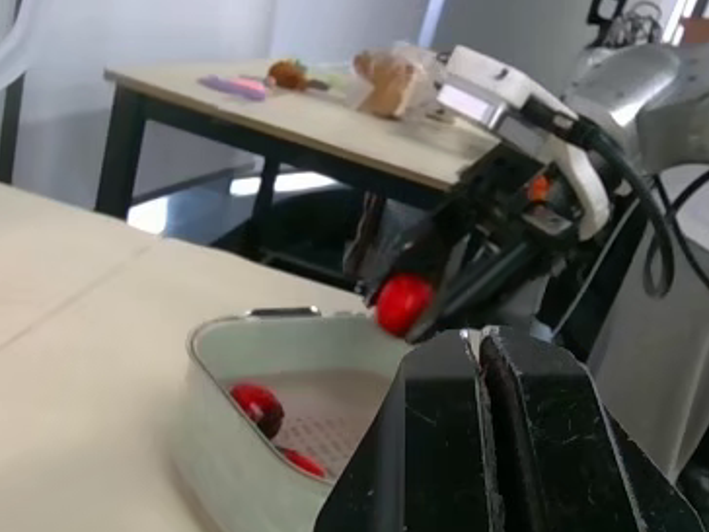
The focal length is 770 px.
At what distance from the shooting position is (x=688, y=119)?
349 millimetres

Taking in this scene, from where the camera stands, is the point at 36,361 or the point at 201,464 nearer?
the point at 201,464

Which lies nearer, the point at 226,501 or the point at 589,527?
the point at 589,527

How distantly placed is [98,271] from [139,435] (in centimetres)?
22.4

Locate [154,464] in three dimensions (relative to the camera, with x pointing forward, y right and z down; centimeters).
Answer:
(39.6, -10.2, 10.2)

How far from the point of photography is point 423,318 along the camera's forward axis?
0.342 meters

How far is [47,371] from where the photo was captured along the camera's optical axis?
0.460 metres

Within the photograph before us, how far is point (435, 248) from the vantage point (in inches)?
13.80

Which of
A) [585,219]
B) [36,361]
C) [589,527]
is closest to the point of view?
[589,527]

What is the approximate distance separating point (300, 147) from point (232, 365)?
843 millimetres

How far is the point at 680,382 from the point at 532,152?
80.5cm

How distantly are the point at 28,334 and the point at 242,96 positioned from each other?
3.057 feet

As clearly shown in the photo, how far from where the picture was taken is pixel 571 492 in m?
0.061

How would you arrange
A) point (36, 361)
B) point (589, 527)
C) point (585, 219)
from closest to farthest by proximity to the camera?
point (589, 527) → point (585, 219) → point (36, 361)

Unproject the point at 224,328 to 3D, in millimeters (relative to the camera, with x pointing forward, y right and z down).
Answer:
(398, -66, 32)

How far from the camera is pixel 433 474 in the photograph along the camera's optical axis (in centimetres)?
6.3

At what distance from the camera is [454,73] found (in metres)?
0.324

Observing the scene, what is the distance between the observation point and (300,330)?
0.422 m

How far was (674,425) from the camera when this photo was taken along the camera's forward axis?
1.036m

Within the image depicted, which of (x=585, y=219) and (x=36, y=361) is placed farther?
(x=36, y=361)

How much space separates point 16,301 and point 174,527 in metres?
0.247

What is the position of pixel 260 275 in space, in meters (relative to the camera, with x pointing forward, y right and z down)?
(0.684, -0.082, 0.009)

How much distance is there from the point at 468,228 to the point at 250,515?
0.155m
